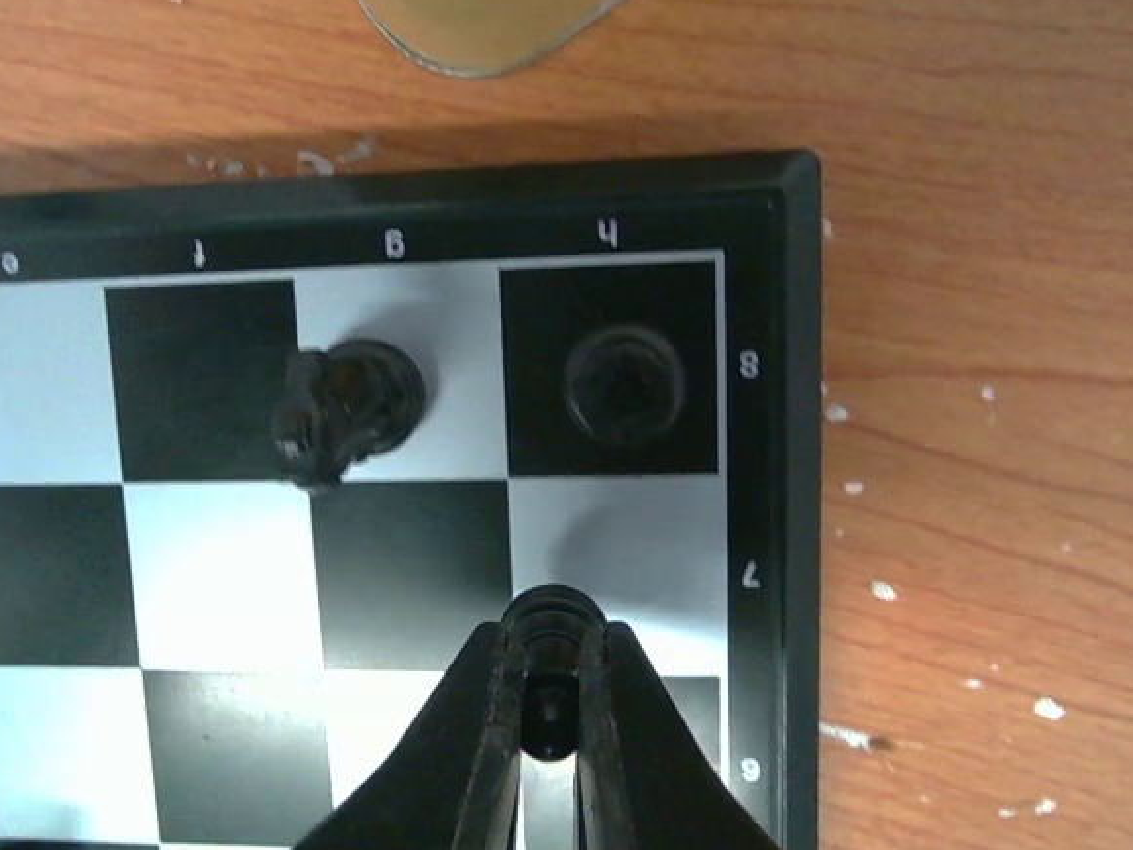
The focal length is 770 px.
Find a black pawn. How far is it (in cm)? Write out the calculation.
Location: (623, 371)
Endpoints: (566, 386), (686, 386)
Apparent size = 686 - 566 = 120 px
Real size ≈ 1.7 cm
Depth = focal length * real size / apparent size = 770 * 1.7 / 120 = 10.9 cm
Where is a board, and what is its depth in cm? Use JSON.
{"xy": [179, 646], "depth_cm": 12.6}
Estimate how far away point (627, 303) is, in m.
0.112
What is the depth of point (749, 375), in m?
0.112
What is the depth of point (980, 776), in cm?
13.2
